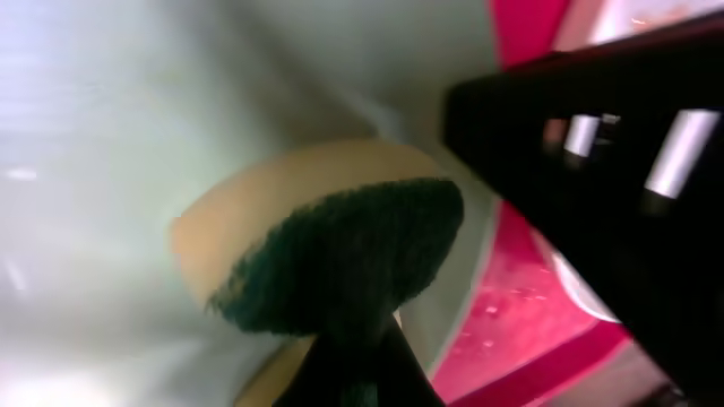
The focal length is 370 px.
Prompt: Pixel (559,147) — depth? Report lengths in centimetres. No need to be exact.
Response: 8 centimetres

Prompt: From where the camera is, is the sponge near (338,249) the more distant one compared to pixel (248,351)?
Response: No

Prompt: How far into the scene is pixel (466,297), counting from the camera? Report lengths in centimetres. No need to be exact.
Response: 14 centimetres

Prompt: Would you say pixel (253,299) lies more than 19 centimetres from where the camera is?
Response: No

